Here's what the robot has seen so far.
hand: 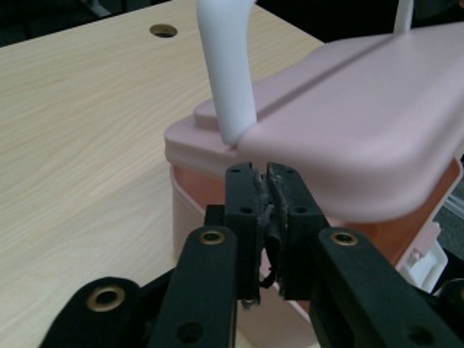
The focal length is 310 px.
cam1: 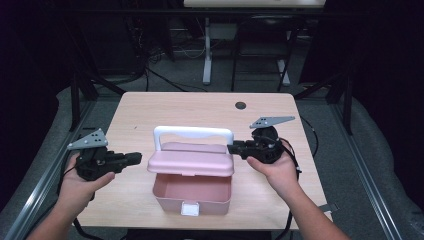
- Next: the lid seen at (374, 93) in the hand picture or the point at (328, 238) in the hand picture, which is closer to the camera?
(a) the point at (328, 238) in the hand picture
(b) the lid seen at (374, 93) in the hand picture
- a
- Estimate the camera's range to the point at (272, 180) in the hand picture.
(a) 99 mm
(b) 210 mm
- a
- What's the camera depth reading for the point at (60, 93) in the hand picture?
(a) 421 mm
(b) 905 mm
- a
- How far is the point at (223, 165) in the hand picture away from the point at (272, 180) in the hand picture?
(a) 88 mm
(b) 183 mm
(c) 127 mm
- a
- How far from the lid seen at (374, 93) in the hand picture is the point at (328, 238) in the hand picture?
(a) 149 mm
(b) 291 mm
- a
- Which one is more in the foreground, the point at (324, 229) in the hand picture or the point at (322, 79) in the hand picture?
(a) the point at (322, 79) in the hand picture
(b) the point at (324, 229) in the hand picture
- b
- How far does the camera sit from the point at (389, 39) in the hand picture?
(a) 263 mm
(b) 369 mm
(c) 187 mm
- a
